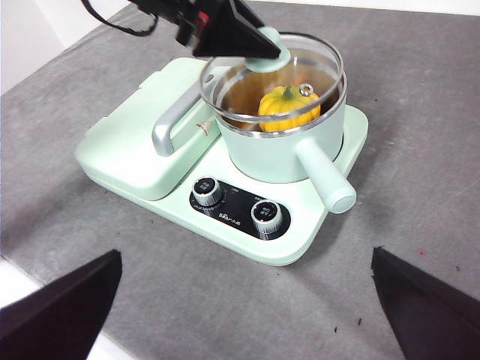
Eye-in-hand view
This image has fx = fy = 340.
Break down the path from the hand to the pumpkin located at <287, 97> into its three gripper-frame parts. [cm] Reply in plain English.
You'd move 4.9cm to the right, 1.7cm up and 30.2cm forward.
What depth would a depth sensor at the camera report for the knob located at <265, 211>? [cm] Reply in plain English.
The depth is 37.0cm.
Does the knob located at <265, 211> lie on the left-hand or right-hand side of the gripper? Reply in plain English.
Going by the photo, right.
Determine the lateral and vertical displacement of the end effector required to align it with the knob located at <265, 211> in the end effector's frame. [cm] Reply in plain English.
To center the knob located at <265, 211> on the tool axis, the gripper moves 2.1cm to the right and 9.5cm down.
